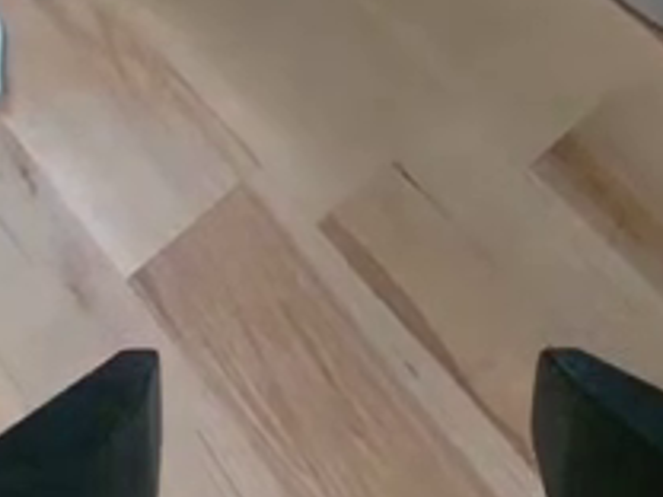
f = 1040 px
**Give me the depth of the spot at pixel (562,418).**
0.099 m

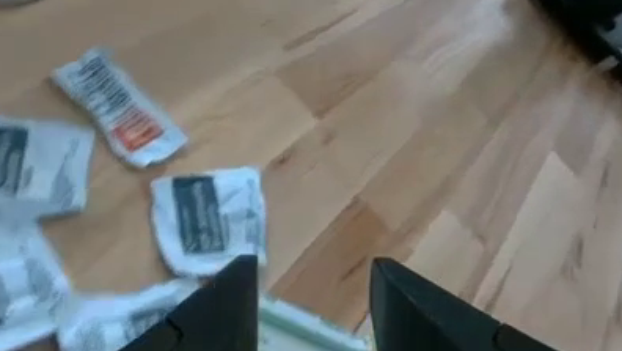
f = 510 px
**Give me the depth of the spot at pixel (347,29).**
0.357 m

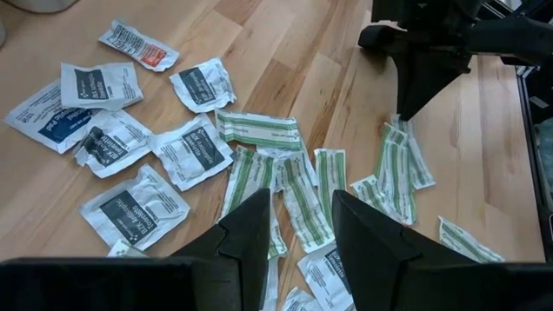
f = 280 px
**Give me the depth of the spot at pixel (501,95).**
0.464 m

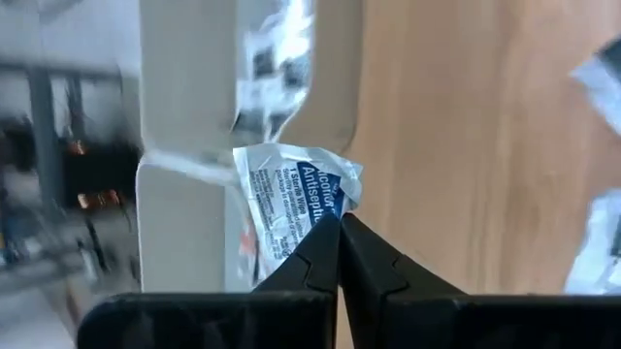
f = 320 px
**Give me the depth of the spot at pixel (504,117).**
0.150 m

